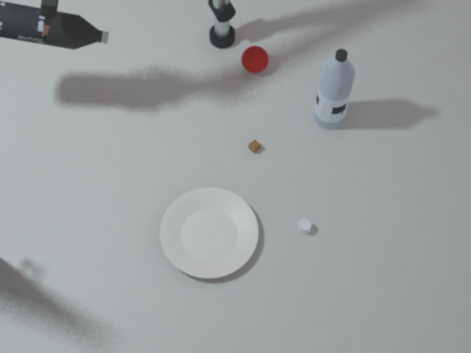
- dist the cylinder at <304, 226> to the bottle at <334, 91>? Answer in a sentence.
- The cylinder at <304, 226> and the bottle at <334, 91> sit about 0.36 m from each other.
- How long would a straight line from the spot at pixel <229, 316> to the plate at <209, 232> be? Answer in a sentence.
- The Euclidean distance from the spot at pixel <229, 316> to the plate at <209, 232> measures 0.23 m.
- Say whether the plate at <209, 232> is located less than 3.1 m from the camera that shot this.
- Yes.
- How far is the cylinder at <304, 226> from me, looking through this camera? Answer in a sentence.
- The depth at the cylinder at <304, 226> is 2.28 m.
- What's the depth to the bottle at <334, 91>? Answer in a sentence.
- The bottle at <334, 91> has a depth from the camera of 2.26 m.
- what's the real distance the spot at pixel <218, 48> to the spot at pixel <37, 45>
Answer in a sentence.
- Taking depth into account, the spot at pixel <218, 48> and the spot at pixel <37, 45> are 0.54 m apart.
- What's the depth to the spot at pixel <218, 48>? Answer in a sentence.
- The distance from the camera to the spot at pixel <218, 48> is 2.56 m.
